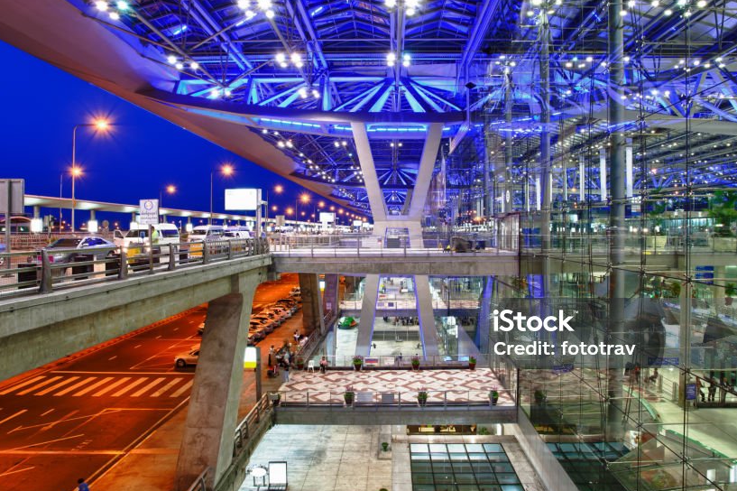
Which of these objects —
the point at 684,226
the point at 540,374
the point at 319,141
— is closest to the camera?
the point at 684,226

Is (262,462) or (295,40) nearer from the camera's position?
(262,462)

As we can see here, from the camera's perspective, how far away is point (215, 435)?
50.1ft

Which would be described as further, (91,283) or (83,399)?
(83,399)

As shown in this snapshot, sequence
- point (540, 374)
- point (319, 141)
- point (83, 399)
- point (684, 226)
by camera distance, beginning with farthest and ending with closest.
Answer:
point (319, 141) → point (83, 399) → point (540, 374) → point (684, 226)

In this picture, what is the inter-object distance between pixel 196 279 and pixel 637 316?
1261 cm

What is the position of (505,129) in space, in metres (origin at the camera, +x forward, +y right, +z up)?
(21.91, 7.04, 5.94)

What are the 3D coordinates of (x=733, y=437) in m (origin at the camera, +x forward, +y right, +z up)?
(9.15, 7.82, -4.09)

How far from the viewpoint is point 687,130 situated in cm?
841

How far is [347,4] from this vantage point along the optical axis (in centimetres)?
2198

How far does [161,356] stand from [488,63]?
28.4m

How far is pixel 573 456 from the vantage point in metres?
14.5

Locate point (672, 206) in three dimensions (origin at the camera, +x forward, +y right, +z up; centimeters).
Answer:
(1031, 742, 96)

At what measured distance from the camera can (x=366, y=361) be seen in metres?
27.9

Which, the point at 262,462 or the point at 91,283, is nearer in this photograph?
the point at 91,283

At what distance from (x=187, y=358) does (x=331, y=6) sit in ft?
74.5

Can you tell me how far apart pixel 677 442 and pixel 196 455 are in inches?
547

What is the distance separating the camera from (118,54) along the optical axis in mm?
22230

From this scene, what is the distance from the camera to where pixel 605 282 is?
12.9 metres

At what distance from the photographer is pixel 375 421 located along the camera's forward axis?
1986 centimetres

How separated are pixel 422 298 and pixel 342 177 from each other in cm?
5259

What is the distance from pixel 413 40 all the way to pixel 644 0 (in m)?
15.0

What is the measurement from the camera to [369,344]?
29945mm
